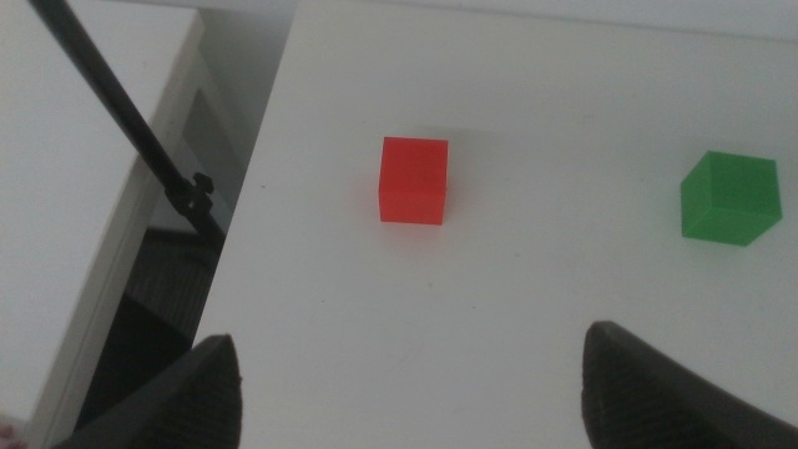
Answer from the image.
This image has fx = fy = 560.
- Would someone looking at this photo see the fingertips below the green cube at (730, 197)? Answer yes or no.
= yes
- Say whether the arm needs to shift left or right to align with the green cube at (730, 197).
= right
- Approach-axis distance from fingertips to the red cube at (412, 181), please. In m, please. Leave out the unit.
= 0.297
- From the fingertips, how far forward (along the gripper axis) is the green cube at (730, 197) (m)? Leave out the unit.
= 0.285
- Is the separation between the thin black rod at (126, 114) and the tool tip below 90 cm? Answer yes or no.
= yes
